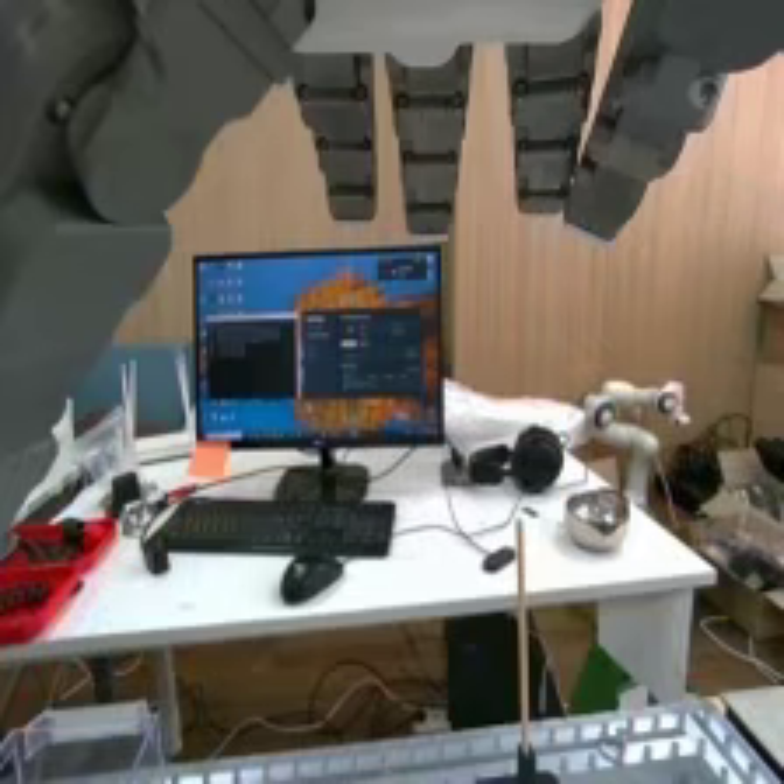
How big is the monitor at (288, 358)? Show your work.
Actual size ≈ 53.0 cm
Edges: (196, 361), (437, 355)
Size in pixels = √((437 − 196)² + (361 − 355)²) = 241 px
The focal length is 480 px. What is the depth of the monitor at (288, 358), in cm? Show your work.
Distance from the camera = focal length × actual size / size in pixels = 480 × 53.0 / 241 = 105.6 cm
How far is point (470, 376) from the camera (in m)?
2.59
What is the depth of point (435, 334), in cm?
103.0
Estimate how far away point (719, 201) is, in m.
2.78
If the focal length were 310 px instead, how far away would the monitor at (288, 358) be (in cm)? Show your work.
Distance from the camera = focal length × actual size / size in pixels = 310 × 53.0 / 241 = 68.2 cm
